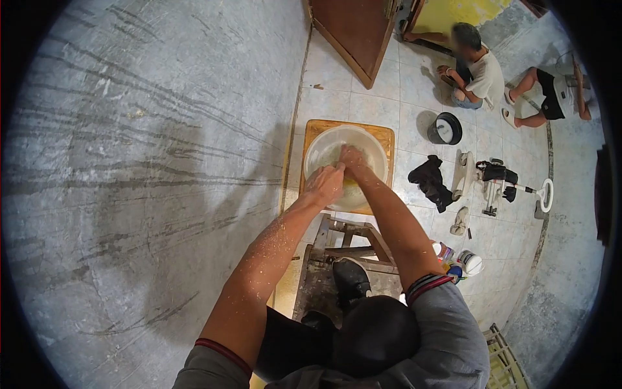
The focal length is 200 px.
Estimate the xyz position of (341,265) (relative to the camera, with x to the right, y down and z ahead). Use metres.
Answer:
(0.108, 0.222, 0.594)

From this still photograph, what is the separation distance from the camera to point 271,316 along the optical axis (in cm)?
45.3

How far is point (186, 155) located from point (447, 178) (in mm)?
1599

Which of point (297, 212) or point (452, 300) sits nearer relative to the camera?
point (452, 300)

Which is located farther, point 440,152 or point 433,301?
point 440,152

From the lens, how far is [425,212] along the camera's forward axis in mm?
1303

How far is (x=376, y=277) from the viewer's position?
2.020 ft

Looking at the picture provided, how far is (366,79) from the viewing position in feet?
3.968

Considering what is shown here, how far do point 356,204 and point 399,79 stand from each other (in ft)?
4.315

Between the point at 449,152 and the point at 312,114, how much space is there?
1.114 m

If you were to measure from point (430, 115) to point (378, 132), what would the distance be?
1012mm

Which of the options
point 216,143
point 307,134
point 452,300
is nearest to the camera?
point 452,300

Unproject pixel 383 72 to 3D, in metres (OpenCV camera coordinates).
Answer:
(0.601, -0.962, 1.254)

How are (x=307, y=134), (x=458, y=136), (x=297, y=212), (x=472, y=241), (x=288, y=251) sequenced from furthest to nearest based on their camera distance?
(x=472, y=241), (x=458, y=136), (x=307, y=134), (x=297, y=212), (x=288, y=251)

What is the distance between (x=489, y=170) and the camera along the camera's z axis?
3.072 feet

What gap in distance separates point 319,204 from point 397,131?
3.968ft

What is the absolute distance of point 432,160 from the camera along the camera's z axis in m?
1.255

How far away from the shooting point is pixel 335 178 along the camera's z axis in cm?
44.7

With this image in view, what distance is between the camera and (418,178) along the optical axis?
127.2 centimetres

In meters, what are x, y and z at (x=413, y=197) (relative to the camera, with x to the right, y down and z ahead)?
(0.793, 0.017, 1.328)

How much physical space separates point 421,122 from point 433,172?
396mm

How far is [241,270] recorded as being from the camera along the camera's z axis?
0.276 meters

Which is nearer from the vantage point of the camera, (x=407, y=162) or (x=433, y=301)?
(x=433, y=301)
